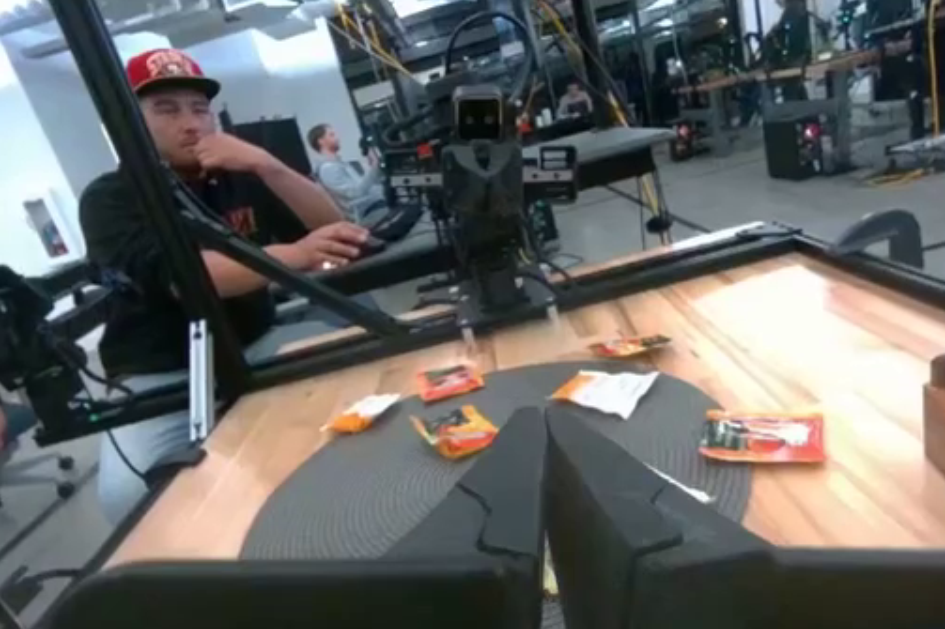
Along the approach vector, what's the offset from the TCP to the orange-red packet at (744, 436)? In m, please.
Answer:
0.267 metres
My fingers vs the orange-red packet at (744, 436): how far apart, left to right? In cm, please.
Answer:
16.5 centimetres to the right
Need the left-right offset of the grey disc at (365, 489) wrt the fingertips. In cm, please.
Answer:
10.6 centimetres to the left
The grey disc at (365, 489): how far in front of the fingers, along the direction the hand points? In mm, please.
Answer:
309 millimetres
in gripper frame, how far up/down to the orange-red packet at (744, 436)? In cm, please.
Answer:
15.8 centimetres down
